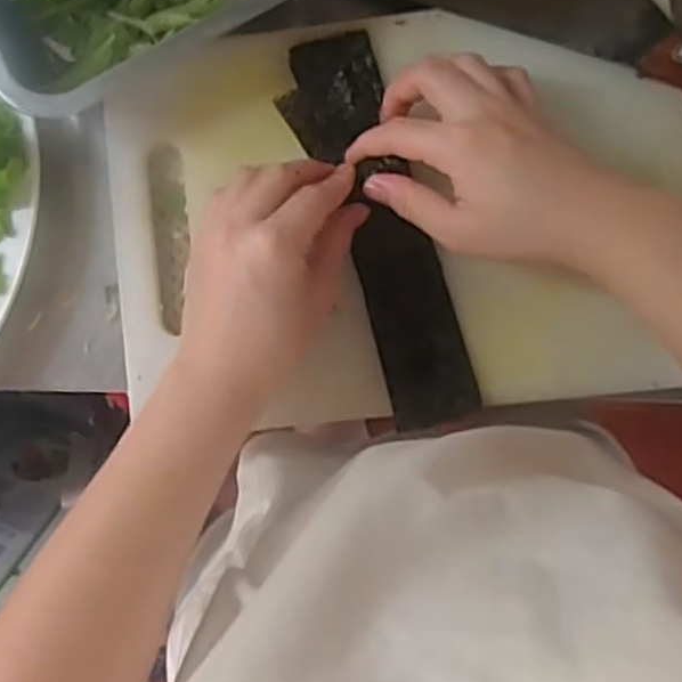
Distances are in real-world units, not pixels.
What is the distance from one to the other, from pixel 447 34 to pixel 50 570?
0.33 meters

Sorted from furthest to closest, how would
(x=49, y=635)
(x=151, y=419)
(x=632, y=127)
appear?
(x=632, y=127), (x=151, y=419), (x=49, y=635)

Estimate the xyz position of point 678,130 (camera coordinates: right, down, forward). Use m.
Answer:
(0.172, -0.111, 0.453)

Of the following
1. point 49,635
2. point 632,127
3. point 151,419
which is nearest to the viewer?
point 49,635

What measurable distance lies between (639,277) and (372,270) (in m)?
0.13

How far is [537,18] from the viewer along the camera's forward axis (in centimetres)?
45.1

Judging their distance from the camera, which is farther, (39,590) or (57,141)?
(57,141)

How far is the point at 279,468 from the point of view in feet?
1.54

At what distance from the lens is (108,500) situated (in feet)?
1.21

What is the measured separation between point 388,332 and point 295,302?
0.07 metres

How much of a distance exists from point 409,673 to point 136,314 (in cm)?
25.7

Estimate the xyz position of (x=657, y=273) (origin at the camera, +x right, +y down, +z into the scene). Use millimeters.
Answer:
(131, -30, 372)

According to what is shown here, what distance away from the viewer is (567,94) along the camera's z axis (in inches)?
17.65

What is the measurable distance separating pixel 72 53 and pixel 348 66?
0.513ft

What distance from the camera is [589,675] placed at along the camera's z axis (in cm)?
22.6

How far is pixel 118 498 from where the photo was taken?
1.207 ft

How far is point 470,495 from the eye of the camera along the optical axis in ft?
1.12

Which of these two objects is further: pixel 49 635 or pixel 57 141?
pixel 57 141

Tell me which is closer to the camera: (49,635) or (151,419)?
(49,635)

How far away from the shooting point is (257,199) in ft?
1.27

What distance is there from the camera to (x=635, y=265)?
374mm

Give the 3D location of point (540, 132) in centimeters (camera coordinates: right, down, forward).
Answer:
(9.0, -9.7, 39.3)

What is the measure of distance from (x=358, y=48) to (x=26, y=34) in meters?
0.18
